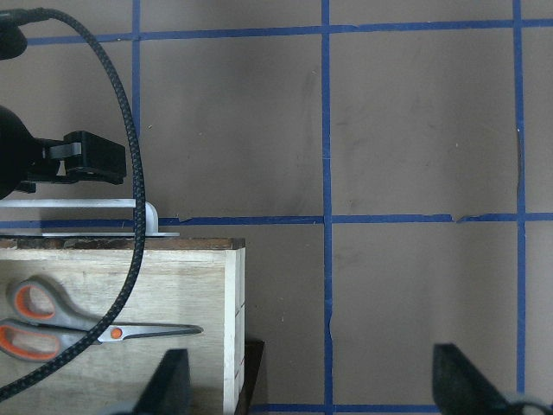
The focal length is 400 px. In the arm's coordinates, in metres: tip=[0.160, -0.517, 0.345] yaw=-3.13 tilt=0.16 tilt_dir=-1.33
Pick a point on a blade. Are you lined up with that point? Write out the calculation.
Blade: at (116, 333)
Spot straight below the gripper: (301, 269)
Offset right in the picture ≈ -0.180 m
Offset up in the picture ≈ -0.047 m
Picture right, in the arm's axes = (cos(yaw), sin(yaw)) = (cos(-3.13), sin(-3.13)) = (-1.000, -0.012)
Picture up, in the arm's axes = (-sin(yaw), cos(yaw)) = (0.012, -1.000)
Move = offset right · picture right + offset up · picture up = -0.180 · (-1.000, -0.012) + (-0.047) · (0.012, -1.000) = (0.179, 0.049) m
Target = tip + move = (0.160, -0.517) + (0.179, 0.049) = (0.339, -0.468) m
Distance to move = √(0.179² + 0.049²) = 0.186 m
Lined up (within 0.02 m)? 0.186 ≥ 0.02, so no
